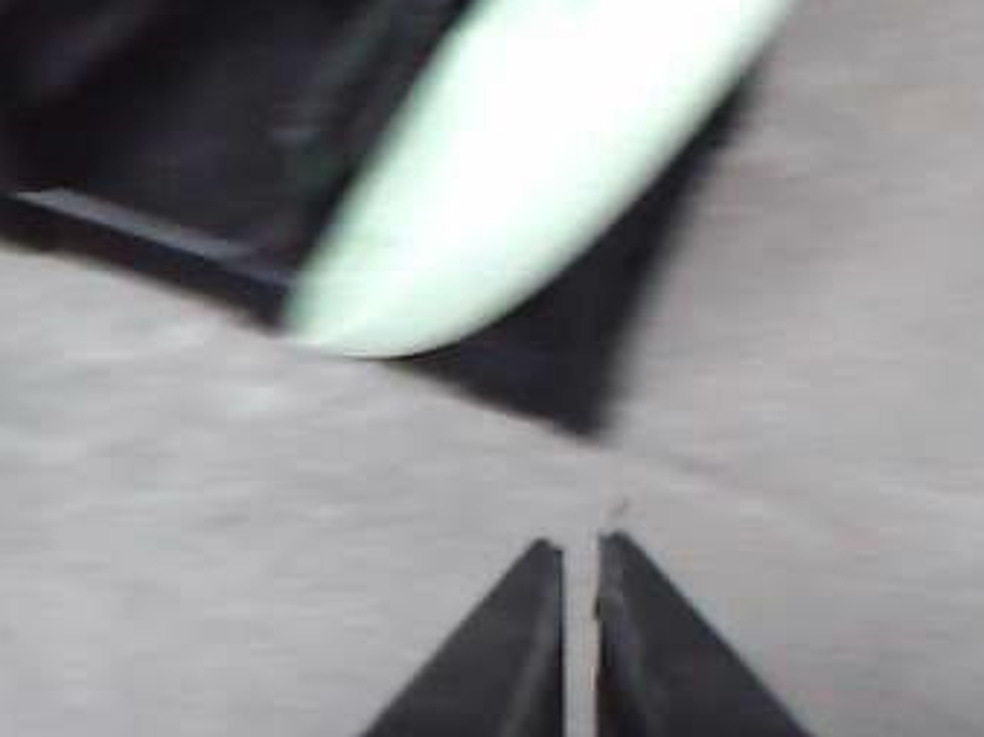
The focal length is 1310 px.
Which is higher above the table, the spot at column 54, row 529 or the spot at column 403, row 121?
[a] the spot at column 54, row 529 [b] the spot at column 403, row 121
[b]
